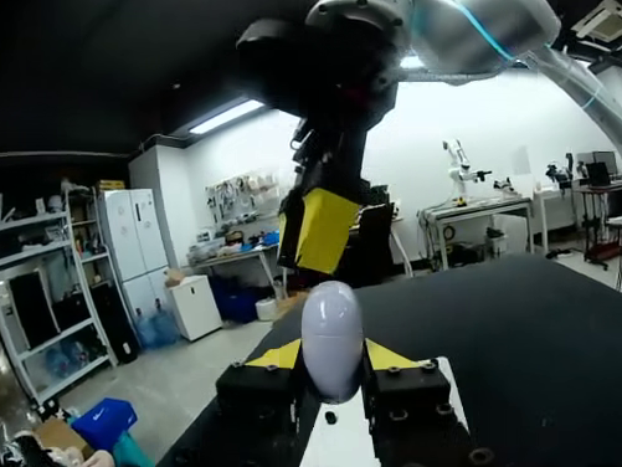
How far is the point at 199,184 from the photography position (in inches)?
144.81

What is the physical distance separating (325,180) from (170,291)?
2717 millimetres

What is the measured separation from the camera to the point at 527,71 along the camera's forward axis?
2115mm

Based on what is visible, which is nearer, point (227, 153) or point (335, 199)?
point (335, 199)

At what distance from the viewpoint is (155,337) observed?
2397 millimetres

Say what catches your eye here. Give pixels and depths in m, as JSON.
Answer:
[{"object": "earbud case", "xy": [333, 326], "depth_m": 0.087}]

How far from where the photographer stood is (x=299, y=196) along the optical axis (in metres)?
0.176

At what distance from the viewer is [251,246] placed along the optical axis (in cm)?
308.2

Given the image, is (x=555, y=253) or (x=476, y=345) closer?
(x=476, y=345)

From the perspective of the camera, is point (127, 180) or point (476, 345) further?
point (127, 180)

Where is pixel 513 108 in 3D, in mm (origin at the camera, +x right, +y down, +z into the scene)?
(2482, -1629, 2284)

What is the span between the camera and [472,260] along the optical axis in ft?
7.640

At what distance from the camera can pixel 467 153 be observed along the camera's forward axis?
257.3 centimetres

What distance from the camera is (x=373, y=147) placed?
293.1 cm

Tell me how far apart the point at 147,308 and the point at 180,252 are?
938 mm

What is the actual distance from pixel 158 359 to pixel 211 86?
334.8 cm

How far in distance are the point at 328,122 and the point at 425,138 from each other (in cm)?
307.2

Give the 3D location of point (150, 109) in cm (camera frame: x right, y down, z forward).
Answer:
(-252.5, -191.0, 318.2)
